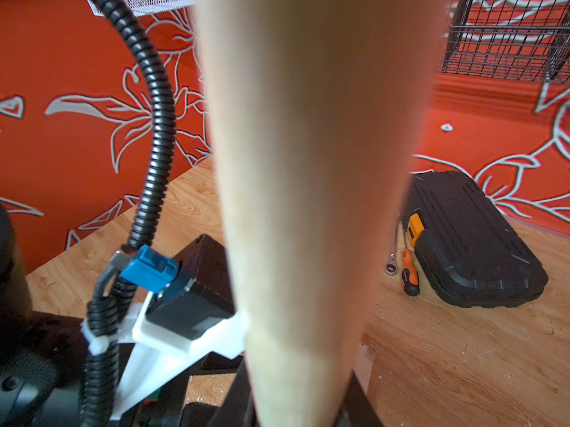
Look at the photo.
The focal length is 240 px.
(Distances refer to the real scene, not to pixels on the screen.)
How far does the point at (x=510, y=332) sit from the point at (x=45, y=299)? Roughly is fine.
0.78 metres

Which of these two is further from the camera: the point at (x=72, y=301), the point at (x=510, y=332)?
the point at (x=72, y=301)

Guess how far the point at (x=446, y=228) is from the lens. Roughly is fine.
0.38 metres

Find the depth of the point at (x=437, y=123). Roughly is fine.
0.47 metres

